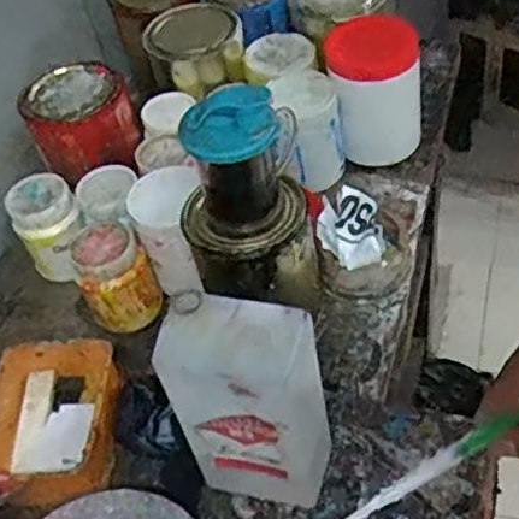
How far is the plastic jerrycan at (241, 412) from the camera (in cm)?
55.3
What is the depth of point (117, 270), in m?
0.698
